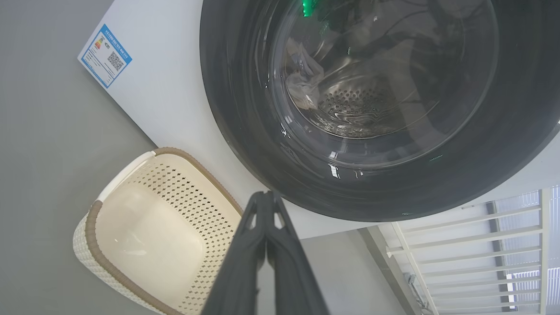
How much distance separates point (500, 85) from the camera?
274 millimetres

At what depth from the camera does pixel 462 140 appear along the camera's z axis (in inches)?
12.63

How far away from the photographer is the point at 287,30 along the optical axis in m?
0.315

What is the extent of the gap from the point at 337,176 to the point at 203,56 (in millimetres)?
275

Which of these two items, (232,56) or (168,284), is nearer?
(232,56)

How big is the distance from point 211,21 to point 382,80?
0.246 metres

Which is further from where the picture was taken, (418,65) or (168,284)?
(168,284)

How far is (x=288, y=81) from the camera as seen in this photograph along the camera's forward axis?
36.3cm

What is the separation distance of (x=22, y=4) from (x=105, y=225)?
42.1 centimetres

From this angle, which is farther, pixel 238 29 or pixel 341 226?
pixel 341 226

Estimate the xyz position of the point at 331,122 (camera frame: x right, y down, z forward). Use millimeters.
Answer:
(86, -57, 396)

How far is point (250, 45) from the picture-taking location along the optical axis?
30.4 centimetres

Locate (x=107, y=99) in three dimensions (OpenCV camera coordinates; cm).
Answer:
(-34.8, -11.6, 45.3)

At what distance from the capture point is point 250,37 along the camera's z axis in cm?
29.8

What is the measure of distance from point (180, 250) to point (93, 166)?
0.232 meters

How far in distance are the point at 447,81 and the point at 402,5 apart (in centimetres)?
11.4

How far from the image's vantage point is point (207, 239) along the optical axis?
1.705 ft

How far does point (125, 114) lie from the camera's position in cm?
47.7

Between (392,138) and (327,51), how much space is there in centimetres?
16.9

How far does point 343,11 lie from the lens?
30.3 centimetres

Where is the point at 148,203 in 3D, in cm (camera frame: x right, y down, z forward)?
(-26.2, 9.1, 45.8)
